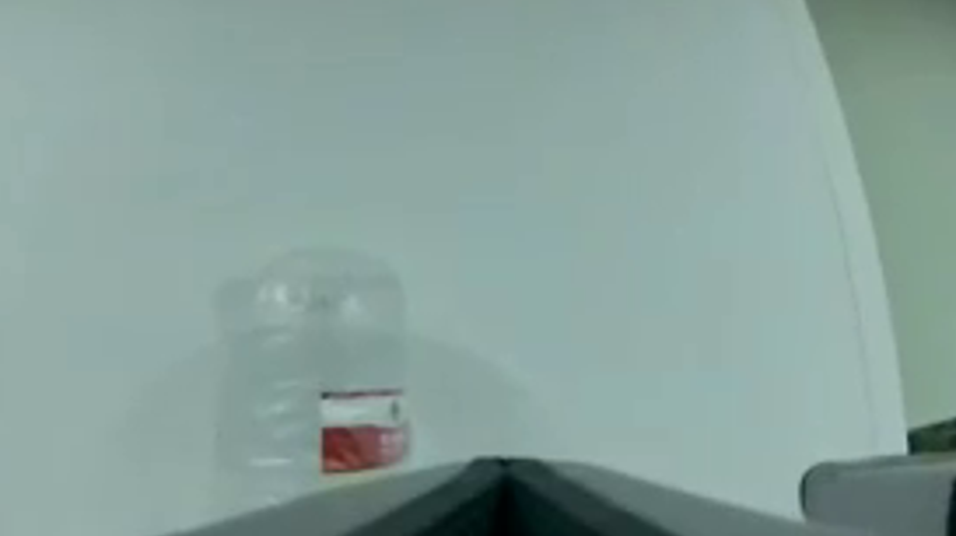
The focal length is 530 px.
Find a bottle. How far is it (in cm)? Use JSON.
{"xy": [316, 362], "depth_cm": 60.7}
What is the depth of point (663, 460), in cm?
86.9
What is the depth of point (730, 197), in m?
1.06
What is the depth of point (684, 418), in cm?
89.7
